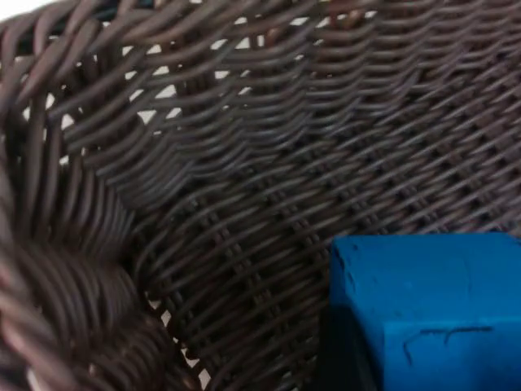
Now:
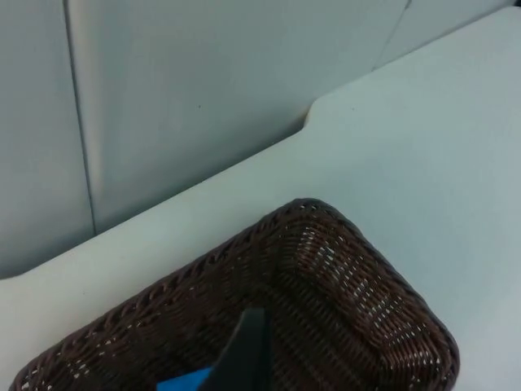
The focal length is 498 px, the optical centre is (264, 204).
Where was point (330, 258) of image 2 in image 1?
out of view
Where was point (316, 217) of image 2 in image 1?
out of view
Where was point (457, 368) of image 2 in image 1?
out of view
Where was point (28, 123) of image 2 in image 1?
out of view
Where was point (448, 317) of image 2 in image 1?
out of view
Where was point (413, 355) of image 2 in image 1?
out of view
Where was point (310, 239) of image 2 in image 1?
out of view
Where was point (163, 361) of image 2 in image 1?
[327, 147]
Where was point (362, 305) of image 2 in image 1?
out of view
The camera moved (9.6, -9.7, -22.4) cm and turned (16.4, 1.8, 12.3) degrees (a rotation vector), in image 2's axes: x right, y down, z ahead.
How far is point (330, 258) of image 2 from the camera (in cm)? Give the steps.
Same point in image 1: out of view, so can't triangulate
Depth by eye ≈ 44.5 cm
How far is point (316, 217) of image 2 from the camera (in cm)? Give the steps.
Same point in image 1: out of view, so can't triangulate
Depth by eye ≈ 43.4 cm
